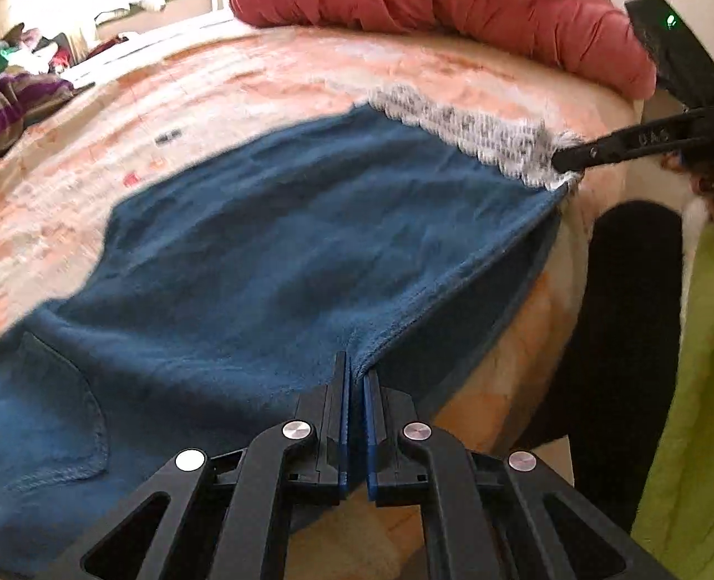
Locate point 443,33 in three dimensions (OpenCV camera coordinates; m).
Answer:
(0.209, -0.611, 0.628)

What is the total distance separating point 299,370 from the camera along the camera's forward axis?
0.132m

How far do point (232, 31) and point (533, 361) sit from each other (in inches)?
42.02

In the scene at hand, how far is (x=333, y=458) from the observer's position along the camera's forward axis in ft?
0.238

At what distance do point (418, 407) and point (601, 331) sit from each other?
15.4 cm

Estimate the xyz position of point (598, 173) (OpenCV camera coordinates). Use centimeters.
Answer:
(23.6, -11.2, 25.8)

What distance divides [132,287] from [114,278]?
0.019 m

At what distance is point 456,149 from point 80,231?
320mm

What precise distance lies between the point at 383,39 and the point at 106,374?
0.719 m

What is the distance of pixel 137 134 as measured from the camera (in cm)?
32.4

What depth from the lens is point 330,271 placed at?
163 millimetres

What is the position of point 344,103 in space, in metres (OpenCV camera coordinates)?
(-0.014, -0.202, 0.331)

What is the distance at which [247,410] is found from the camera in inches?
4.70

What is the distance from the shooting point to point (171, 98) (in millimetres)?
390

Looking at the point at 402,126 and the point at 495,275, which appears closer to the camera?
the point at 495,275

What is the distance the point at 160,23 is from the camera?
169.2 cm

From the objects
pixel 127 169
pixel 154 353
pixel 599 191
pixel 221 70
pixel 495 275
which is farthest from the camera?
pixel 221 70

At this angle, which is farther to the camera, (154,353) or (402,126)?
(402,126)

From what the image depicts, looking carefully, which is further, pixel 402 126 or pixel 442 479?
pixel 402 126

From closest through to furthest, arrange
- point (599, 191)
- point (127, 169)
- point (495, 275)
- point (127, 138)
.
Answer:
point (495, 275) → point (599, 191) → point (127, 169) → point (127, 138)

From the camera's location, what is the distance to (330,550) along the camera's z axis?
109mm

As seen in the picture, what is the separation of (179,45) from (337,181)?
0.946 metres

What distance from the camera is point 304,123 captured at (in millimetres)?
262
